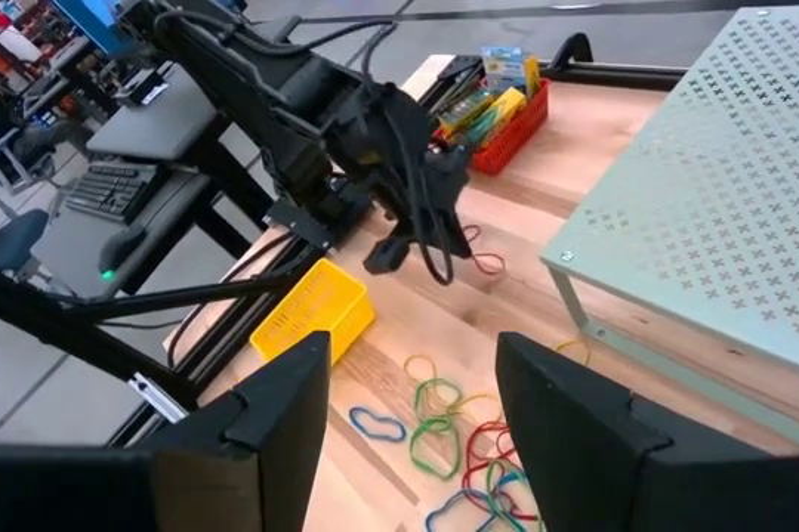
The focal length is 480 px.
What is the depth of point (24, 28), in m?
3.601
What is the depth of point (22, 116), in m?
3.434
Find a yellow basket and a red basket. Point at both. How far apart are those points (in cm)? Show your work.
Yellow basket: pixel (327, 305), depth ≈ 69.1 cm
Red basket: pixel (491, 157), depth ≈ 65.7 cm
Difference across the image ≈ 30.6 cm
Depth difference = 69.1 − 65.7 = 3.4 cm
Distance = √(difference across the image² + depth difference²) = √(30.6² + 3.4²) = 30.8 cm
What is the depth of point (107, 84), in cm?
345.6
